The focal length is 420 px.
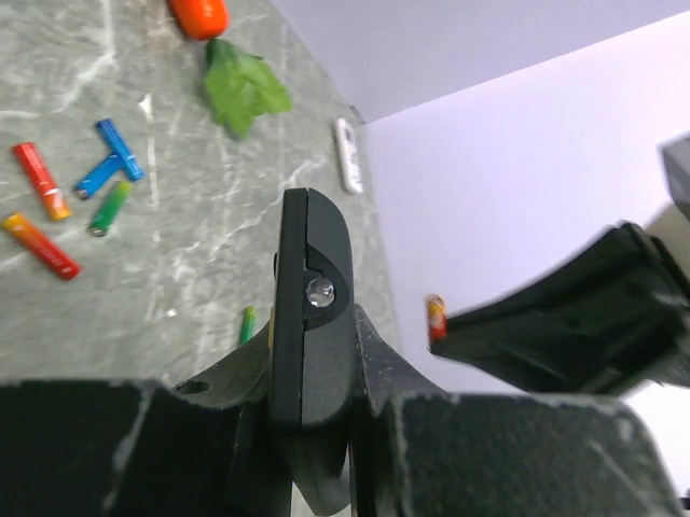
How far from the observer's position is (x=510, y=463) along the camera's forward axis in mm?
30

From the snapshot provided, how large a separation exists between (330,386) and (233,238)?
346 mm

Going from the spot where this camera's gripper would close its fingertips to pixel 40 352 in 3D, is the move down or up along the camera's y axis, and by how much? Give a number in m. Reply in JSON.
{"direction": "down", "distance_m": 0.029}

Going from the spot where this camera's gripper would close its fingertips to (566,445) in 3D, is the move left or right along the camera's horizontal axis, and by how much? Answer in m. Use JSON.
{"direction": "right", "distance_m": 0.023}

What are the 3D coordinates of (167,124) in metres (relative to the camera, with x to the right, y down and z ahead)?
(-0.145, -0.113, 0.345)

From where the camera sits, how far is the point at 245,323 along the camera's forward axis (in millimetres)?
374

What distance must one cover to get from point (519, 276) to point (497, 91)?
0.389 m

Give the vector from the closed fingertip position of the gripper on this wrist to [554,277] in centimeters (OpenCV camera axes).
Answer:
(12.7, -0.8, 9.2)

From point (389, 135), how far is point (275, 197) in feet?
1.768

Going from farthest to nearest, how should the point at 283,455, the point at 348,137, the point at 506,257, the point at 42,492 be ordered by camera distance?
the point at 506,257 → the point at 348,137 → the point at 283,455 → the point at 42,492

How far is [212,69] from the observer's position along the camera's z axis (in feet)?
1.259

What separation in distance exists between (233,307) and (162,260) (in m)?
0.084

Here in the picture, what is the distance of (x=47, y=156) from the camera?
0.795ft

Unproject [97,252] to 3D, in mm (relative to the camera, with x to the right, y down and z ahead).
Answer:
(-152, -5, 258)

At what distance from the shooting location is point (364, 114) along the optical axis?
950 mm

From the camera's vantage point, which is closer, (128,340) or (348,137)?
(128,340)

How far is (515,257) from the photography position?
2.655 feet

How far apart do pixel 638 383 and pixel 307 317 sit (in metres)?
0.229

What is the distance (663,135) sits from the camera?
0.745 meters

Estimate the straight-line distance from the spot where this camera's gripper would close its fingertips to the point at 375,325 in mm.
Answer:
579

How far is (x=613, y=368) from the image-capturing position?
0.725 ft

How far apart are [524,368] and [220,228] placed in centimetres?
27.0

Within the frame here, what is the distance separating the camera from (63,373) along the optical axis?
223mm

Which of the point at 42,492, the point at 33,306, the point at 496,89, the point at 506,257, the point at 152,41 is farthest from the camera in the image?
the point at 496,89

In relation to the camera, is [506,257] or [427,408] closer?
[427,408]

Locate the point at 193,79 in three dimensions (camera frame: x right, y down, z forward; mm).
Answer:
(-141, -171, 393)
